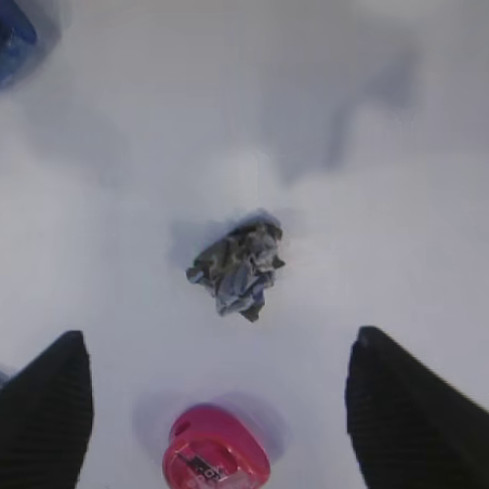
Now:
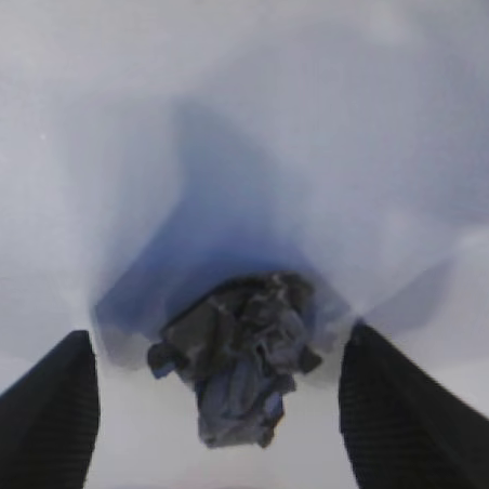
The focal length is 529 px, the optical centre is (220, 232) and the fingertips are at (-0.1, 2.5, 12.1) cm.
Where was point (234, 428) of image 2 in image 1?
[236, 301]
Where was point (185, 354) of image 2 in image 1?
[210, 260]
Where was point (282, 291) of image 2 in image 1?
[264, 228]
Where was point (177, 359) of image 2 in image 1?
[205, 269]
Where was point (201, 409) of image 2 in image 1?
[218, 294]
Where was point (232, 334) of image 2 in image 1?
[236, 251]
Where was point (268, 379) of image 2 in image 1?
[256, 277]
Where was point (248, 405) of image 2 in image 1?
[244, 290]
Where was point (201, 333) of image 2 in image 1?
[220, 248]
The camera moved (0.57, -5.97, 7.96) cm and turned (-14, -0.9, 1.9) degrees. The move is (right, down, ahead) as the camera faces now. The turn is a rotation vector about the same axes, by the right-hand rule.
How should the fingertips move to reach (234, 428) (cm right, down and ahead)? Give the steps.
Match in image 1: (236, 301)
Lens distortion: small
Without the rotation = (236, 301) rotated by (14, 0.9, -1.9) degrees = (244, 170)
Disparity in y = 170 − 428 = -258 px
Pixels from centre = 170 − 232 = -62 px
Depth = (focal length × move down − pixels from centre × move ahead) ÷ disparity = (529 × (-5.97) − (-62) × 7.96) ÷ (-258) = (-3158.13 − (-493.52)) ÷ (-258) = -2664.61 ÷ (-258) = 10.3 cm
Right of the camera = (x − centre x) × depth ÷ focal length = (234 − 220) × 10.3 ÷ 529 = 0.3 cm
Down from the camera = (y − centre y) × depth ÷ focal length = (428 − 232) × 10.3 ÷ 529 = 3.8 cm
Offset = (right, down, depth) − fingertips = (0.3, 3.8, 10.3) − (-0.1, 2.5, 12.1) = (0.4, 1.3, -1.8) cm
Would the fingertips close on that exact spot? yes
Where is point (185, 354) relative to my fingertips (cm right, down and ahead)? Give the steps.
Match in image 1: (210, 260)
Lens distortion: small
Without the rotation = (210, 260) rotated by (14, 0.9, -1.9) degrees = (217, 130)
Disparity in y = 130 − 354 = -224 px
Pixels from centre = 130 − 232 = -102 px
Depth = (focal length × move down − pixels from centre × move ahead) ÷ disparity = (529 × (-5.97) − (-102) × 7.96) ÷ (-224) = (-3158.13 − (-811.92)) ÷ (-224) = -2346.21 ÷ (-224) = 10.5 cm
Right of the camera = (x − centre x) × depth ÷ focal length = (185 − 220) × 10.5 ÷ 529 = -0.7 cm
Down from the camera = (y − centre y) × depth ÷ focal length = (354 − 232) × 10.5 ÷ 529 = 2.4 cm
Offset = (right, down, depth) − fingertips = (-0.7, 2.4, 10.5) − (-0.1, 2.5, 12.1) = (-0.6, -0.1, -1.6) cm
Would the fingertips close on that exact spot? yes
